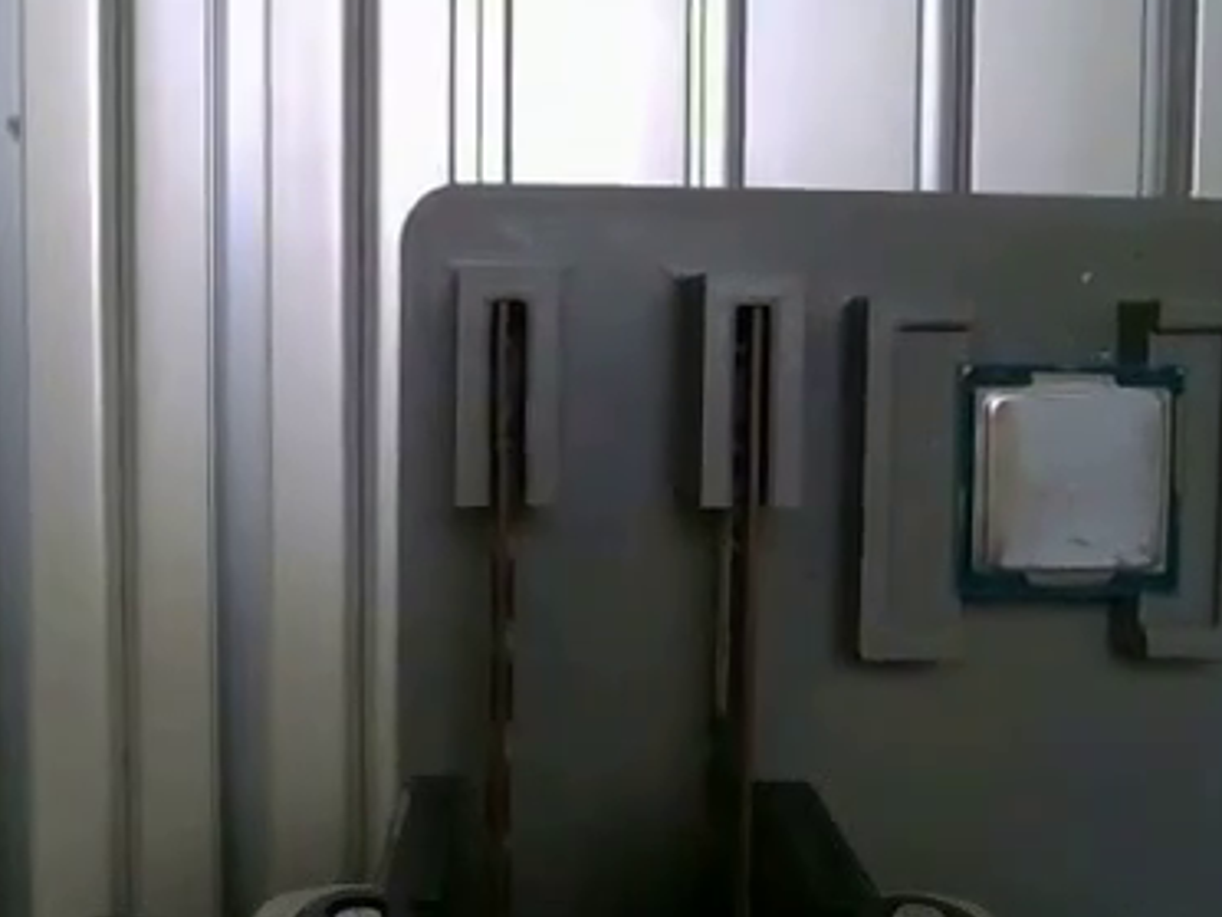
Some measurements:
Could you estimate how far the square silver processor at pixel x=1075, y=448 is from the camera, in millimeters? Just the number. 203
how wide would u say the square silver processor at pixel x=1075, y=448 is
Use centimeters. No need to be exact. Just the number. 3
